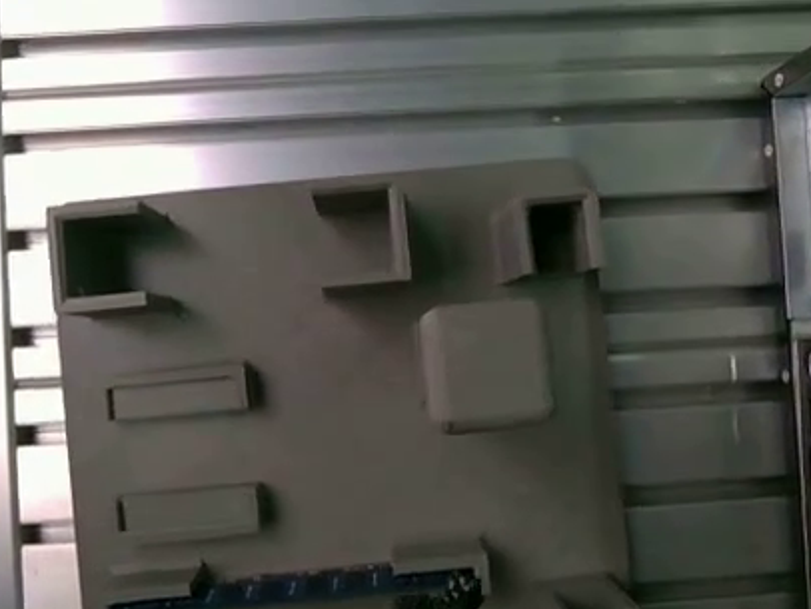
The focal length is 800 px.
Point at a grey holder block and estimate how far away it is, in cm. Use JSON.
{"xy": [542, 236], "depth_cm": 30.9}
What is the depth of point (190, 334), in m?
0.31
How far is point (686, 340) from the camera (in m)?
0.33
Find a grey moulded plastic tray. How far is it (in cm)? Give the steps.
Pixel: (338, 402)
Edge pixels: (72, 472), (609, 424)
Size in the image = √((609 - 72)² + (472 - 424)²) = 539 px
True size ≈ 21.4 cm
Distance from the camera = focal length × true size / size in the image = 800 × 21.4 / 539 = 31.8 cm
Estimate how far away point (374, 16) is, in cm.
32.6
